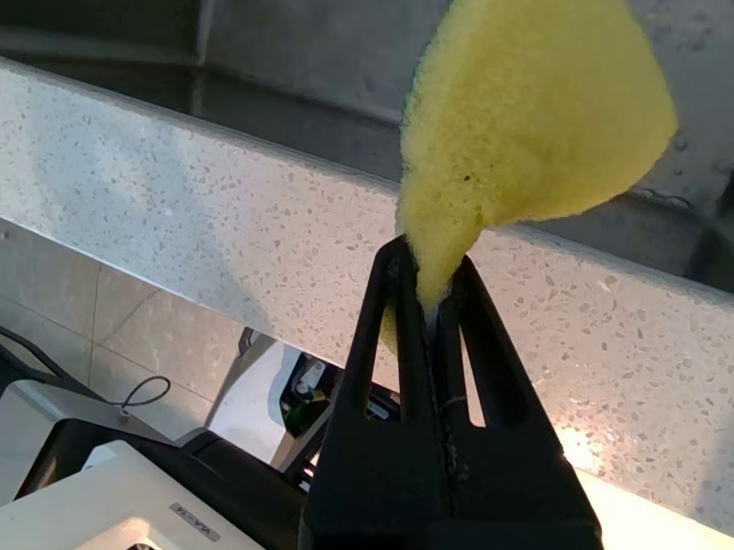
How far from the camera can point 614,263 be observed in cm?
24.2

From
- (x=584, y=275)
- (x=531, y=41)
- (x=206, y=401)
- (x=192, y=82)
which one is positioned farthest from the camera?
(x=206, y=401)

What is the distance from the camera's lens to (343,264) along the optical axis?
0.941ft

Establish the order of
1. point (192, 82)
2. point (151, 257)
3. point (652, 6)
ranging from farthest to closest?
point (192, 82), point (652, 6), point (151, 257)

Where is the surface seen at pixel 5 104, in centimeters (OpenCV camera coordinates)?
(-23.0, -10.8, 34.6)

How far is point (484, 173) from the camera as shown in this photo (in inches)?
3.95

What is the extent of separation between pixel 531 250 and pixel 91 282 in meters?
1.697

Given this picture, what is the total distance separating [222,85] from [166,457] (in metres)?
0.332

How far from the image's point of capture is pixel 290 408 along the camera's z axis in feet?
3.762

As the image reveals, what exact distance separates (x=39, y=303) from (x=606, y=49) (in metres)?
2.003

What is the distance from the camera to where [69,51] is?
1.342 ft

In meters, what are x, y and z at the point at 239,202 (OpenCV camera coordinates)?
(-0.070, -0.040, 0.300)

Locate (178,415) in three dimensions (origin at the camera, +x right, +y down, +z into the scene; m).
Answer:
(-0.555, 0.412, 1.599)

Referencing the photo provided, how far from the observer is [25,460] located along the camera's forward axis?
16.42 inches

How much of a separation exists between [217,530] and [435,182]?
0.375 m

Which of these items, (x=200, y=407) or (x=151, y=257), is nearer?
(x=151, y=257)

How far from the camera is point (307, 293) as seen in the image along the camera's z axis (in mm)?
298

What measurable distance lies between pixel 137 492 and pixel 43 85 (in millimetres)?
276

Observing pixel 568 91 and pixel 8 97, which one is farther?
pixel 8 97

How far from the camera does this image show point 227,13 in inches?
20.15

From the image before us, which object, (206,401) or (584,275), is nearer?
(584,275)

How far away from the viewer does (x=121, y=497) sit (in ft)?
1.215

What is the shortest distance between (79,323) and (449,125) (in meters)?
1.867
